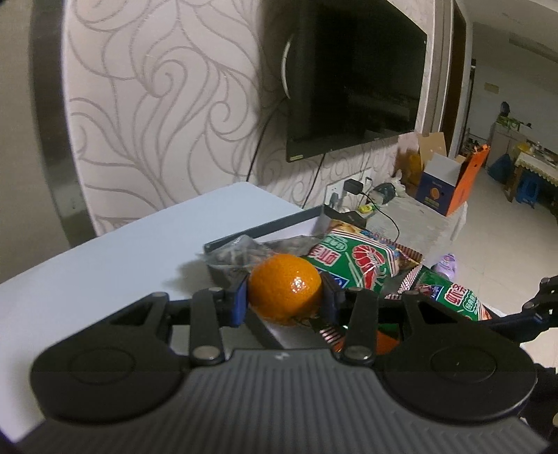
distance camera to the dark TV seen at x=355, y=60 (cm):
63
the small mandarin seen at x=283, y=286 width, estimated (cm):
4
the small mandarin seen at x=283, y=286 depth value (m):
0.12
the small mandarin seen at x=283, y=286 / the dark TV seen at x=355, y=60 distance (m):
0.72
